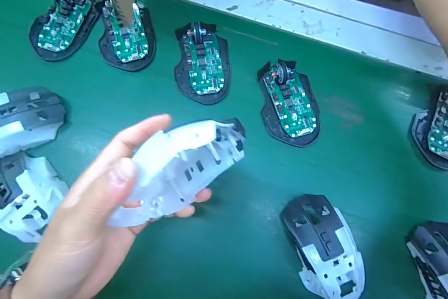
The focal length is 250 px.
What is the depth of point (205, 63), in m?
0.321
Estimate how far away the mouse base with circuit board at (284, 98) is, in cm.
33.0
